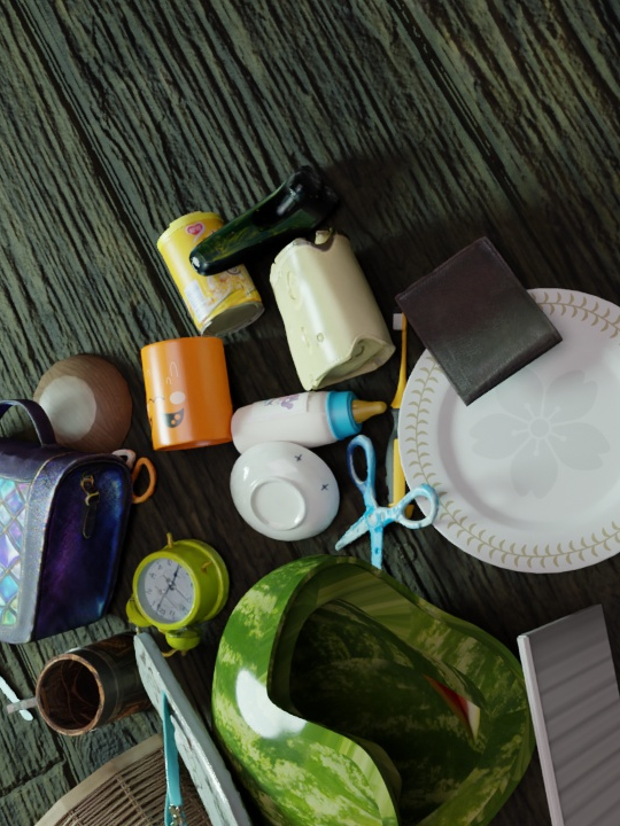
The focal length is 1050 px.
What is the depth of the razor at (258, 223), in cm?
95.7
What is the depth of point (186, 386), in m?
0.968
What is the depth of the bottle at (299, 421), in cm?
96.2
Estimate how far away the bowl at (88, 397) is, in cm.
106.7
